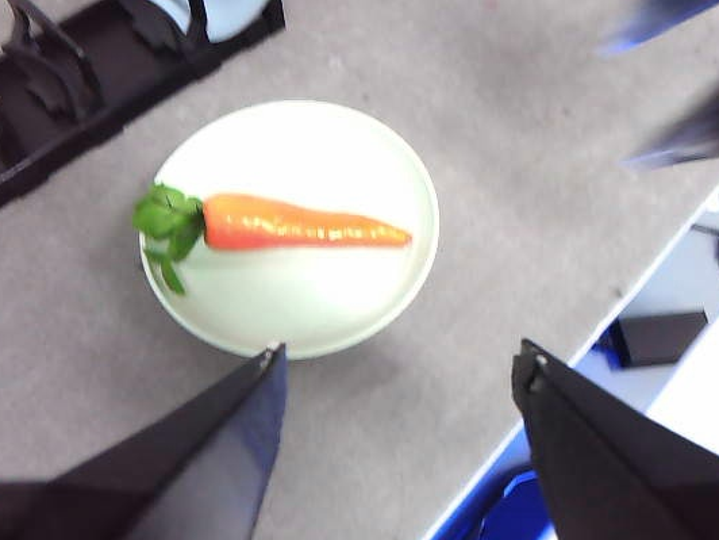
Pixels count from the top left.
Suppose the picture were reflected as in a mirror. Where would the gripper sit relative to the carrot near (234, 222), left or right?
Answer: left
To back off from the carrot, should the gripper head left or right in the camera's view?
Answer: right
